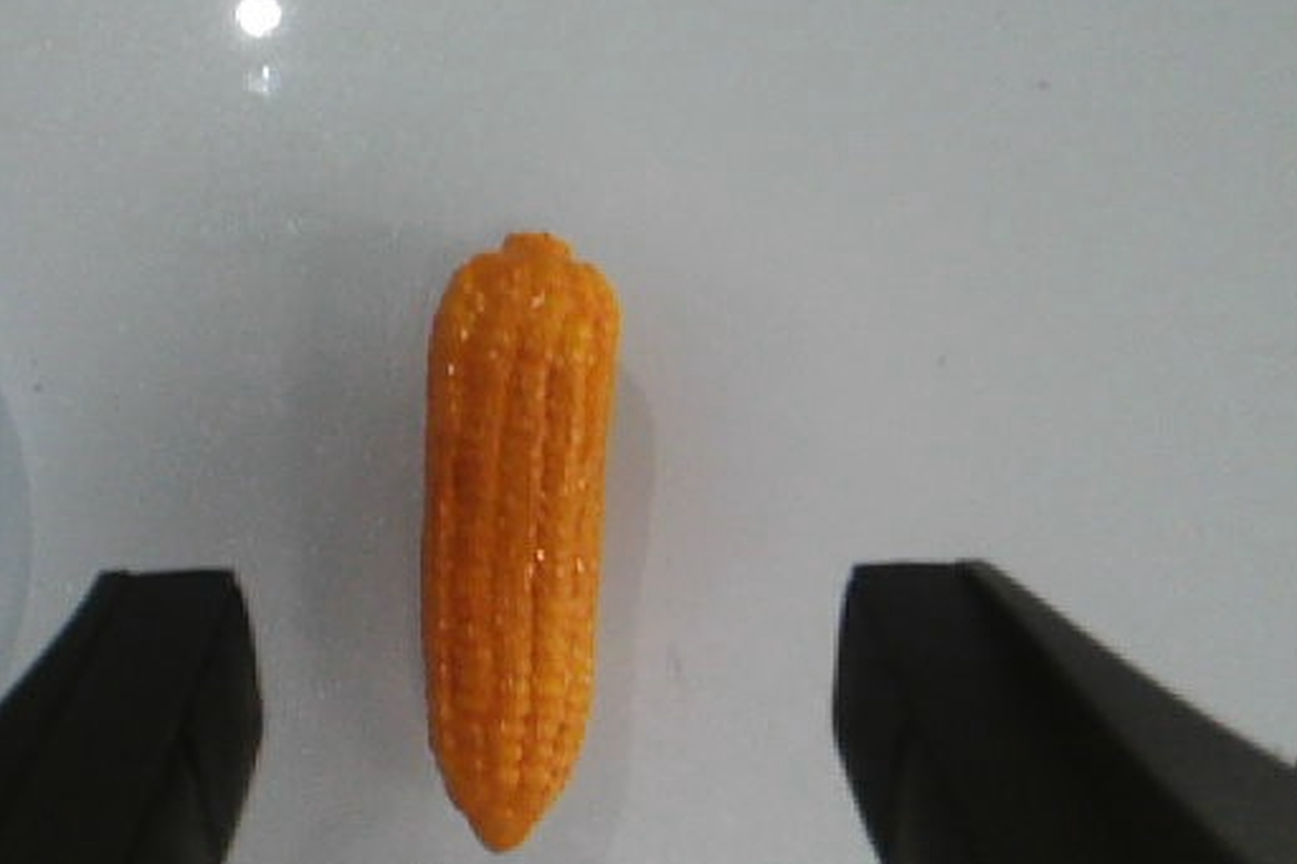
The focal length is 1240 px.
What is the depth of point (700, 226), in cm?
33.8
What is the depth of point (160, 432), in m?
0.327
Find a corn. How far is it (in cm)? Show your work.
Pixel: (528, 323)
Opposite edges: (486, 844), (532, 235)
Apparent size = sqrt((532 - 486)**2 + (844 - 235)**2) = 611 px
Real size ~ 13.9 cm
Depth = focal length * real size / apparent size = 1240 * 13.9 / 611 = 28.2 cm
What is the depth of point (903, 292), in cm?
33.3
